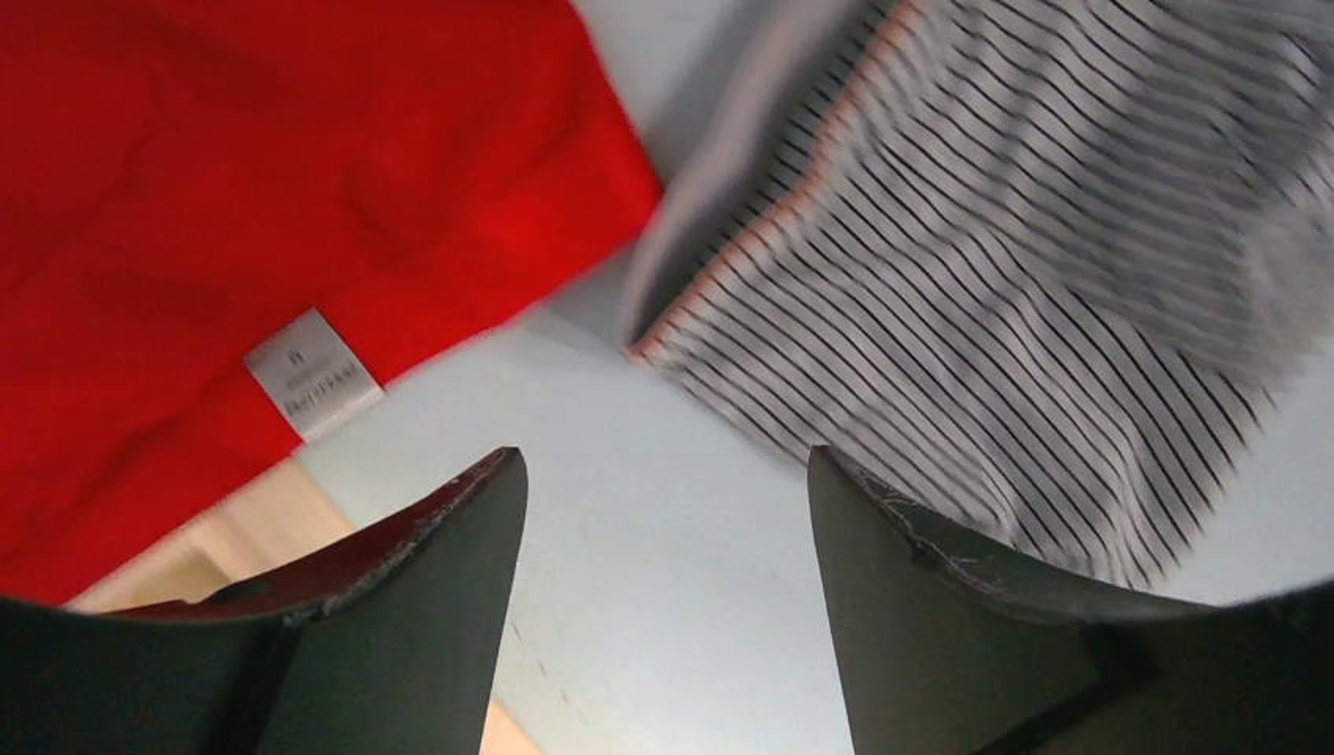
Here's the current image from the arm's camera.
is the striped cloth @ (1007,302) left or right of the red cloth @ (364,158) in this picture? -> right
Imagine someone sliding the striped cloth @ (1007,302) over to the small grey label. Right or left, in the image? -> left
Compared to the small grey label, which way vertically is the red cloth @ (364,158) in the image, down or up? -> up
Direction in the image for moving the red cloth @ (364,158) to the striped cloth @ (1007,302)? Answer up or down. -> down
